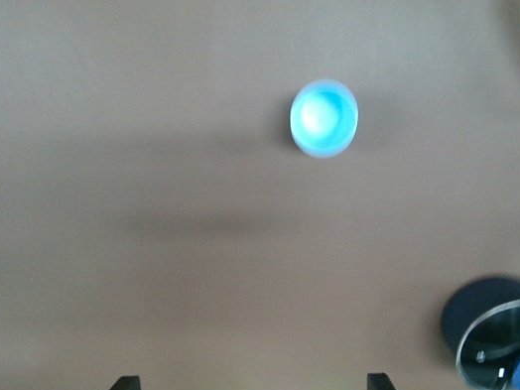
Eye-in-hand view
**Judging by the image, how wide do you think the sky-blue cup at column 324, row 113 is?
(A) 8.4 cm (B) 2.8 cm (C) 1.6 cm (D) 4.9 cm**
(A) 8.4 cm

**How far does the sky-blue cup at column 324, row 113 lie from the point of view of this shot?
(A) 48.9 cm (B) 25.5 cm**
(A) 48.9 cm

